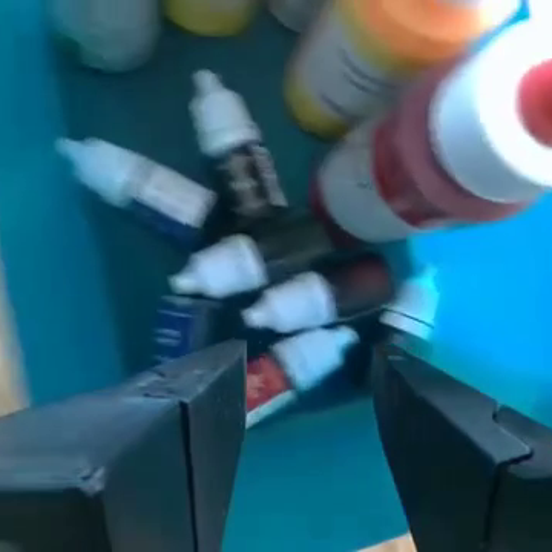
**Question:** Does a rightward nudge carry the teal bin at (86, 262) away from the centre or toward the centre of the image?
[A] away from the centre
[B] toward the centre
**Answer:** B

**Question:** Which half of the photo should I crop off to keep the part of the teal bin at (86, 262), right or left?
[A] left
[B] right
**Answer:** B

